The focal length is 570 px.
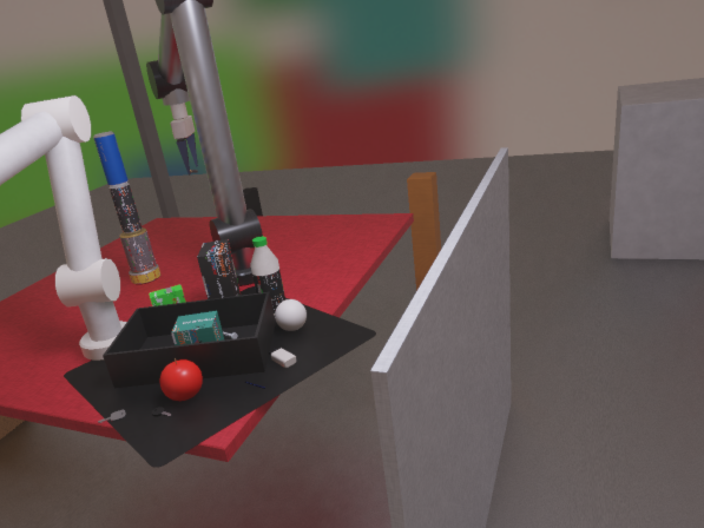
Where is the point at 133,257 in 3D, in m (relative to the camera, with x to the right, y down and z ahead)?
(-0.601, -0.018, 1.522)

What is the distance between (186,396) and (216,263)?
352mm

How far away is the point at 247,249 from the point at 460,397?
66.0cm

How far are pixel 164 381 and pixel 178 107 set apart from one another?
0.944 meters

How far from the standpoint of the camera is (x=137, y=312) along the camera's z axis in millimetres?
1202

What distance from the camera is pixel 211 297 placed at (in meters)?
1.260

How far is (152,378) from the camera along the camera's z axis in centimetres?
105.4

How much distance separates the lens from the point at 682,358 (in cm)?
211.4

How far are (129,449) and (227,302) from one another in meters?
1.109

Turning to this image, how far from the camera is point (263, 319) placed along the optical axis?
43.45 inches

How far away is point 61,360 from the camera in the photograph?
119.6cm

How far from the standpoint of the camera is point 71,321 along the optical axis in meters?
1.383

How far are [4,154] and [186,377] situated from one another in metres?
0.510

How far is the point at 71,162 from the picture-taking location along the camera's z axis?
3.662 ft

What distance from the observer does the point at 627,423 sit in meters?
1.828

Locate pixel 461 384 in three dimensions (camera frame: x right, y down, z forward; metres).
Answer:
(0.215, 0.239, 1.124)

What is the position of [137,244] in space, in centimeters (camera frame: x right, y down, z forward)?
(-58.6, -5.3, 151.2)
